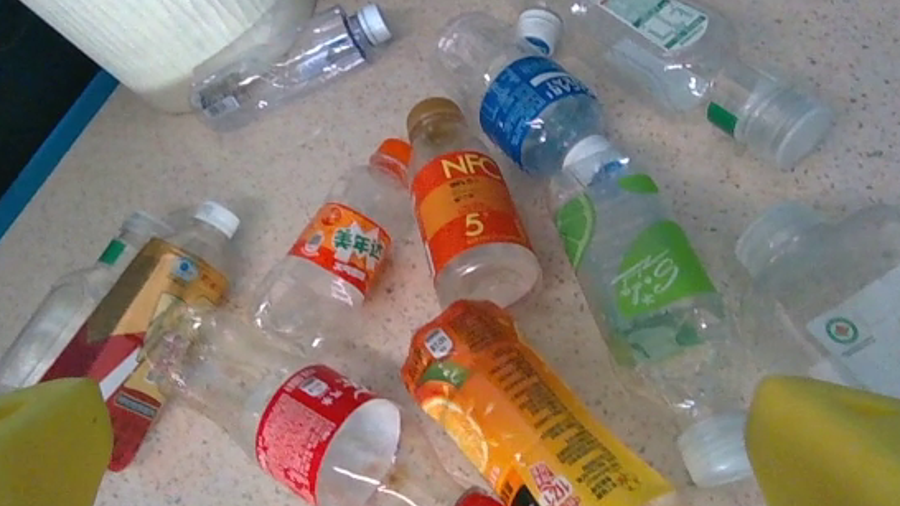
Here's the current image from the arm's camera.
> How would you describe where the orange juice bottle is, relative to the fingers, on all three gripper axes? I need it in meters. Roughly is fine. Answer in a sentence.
The fingertips need to go 0.05 m to the right, 0.15 m down and 0.12 m forward.
